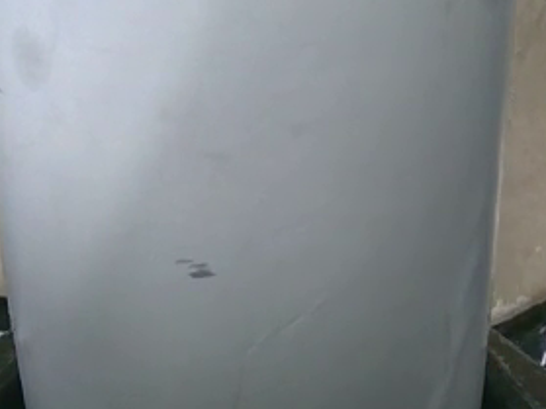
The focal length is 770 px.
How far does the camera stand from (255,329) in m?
0.074

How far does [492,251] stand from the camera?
89 mm

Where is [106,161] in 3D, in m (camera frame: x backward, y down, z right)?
(-0.070, -0.004, -0.015)

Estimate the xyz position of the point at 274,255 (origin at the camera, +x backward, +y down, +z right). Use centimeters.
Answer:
(-7.1, 0.5, 0.0)

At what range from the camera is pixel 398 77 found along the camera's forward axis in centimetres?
6.9

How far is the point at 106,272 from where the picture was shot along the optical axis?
0.246ft

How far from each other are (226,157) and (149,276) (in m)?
0.014

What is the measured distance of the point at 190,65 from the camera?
6.6 cm

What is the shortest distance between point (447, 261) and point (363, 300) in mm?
11

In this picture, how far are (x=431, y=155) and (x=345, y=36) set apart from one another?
15 mm

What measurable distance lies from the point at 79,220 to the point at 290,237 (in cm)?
2.1

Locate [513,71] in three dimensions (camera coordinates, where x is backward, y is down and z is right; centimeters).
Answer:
(-29.5, -5.2, 9.5)

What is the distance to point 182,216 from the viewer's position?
7.0 centimetres

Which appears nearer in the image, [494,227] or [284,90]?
[284,90]

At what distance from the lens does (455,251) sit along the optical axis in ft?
0.262

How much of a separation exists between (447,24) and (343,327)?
3.1cm

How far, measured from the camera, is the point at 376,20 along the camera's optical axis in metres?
0.066

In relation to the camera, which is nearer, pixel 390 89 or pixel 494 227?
pixel 390 89

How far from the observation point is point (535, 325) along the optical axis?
0.258m
